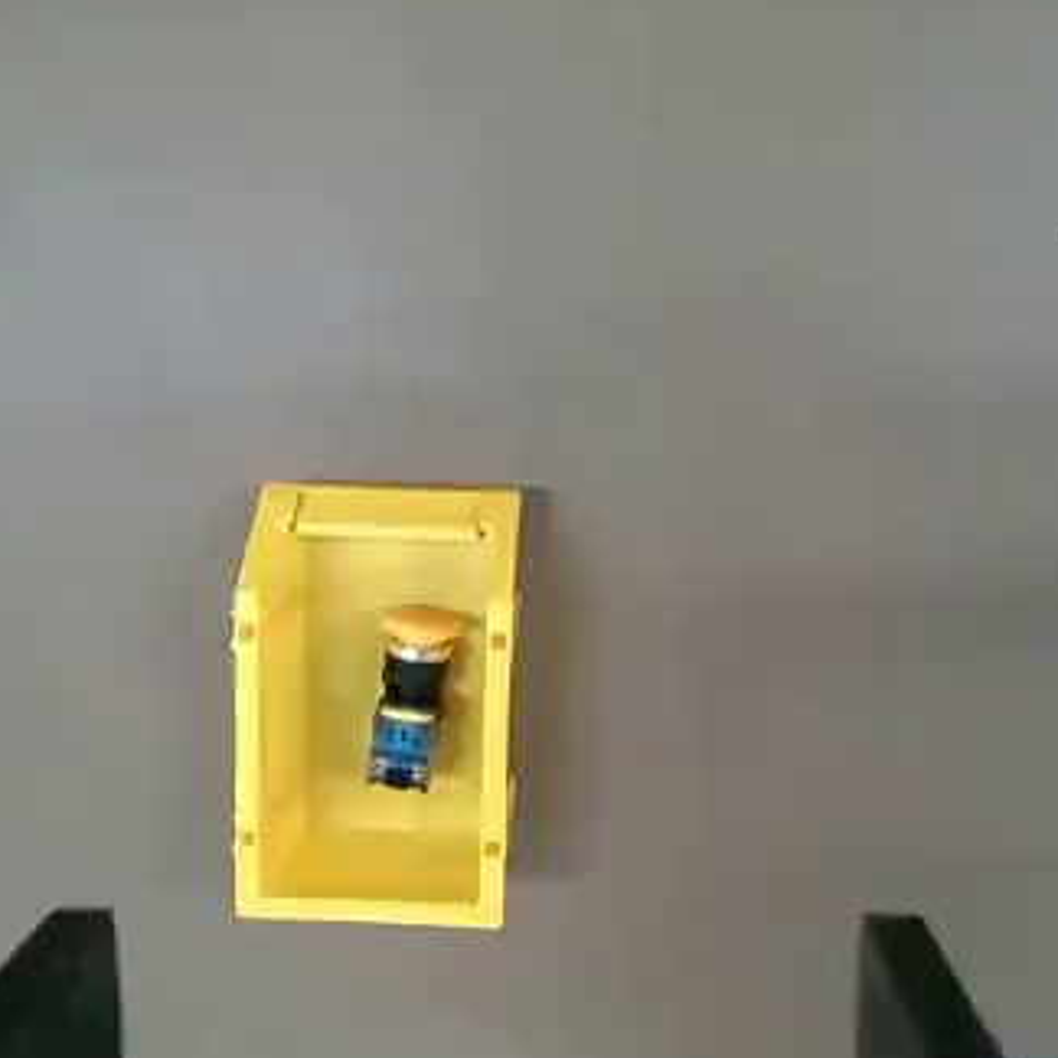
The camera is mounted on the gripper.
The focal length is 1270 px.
Should a person facing the camera turn left to look at the yellow box at (x=331, y=847)? Answer: No
If this image were split down the middle into two tiles, which tile would hold the yellow box at (x=331, y=847), right or left? Answer: Left
